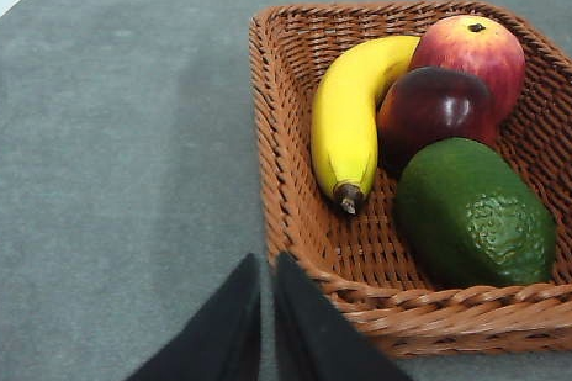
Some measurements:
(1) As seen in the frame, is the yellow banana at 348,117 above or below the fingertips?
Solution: above
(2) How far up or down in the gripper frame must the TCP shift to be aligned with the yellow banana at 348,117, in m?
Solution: 0.032 metres down
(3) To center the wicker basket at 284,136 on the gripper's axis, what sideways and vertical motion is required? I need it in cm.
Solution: 0.7 centimetres right, 2.8 centimetres down
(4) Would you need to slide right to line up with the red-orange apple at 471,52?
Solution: yes
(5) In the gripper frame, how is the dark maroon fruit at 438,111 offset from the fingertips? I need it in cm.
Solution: 9.0 centimetres right, 2.2 centimetres down, 18.0 centimetres forward
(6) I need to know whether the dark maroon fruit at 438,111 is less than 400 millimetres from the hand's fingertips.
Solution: yes
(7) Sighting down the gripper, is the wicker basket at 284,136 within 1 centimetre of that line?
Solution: no
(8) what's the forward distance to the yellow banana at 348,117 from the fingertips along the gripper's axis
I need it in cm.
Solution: approx. 19.8 centimetres
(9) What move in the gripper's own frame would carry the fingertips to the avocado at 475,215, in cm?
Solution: 8.7 centimetres right, 4.4 centimetres down, 10.6 centimetres forward
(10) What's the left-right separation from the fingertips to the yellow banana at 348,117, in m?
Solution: 0.045 metres right
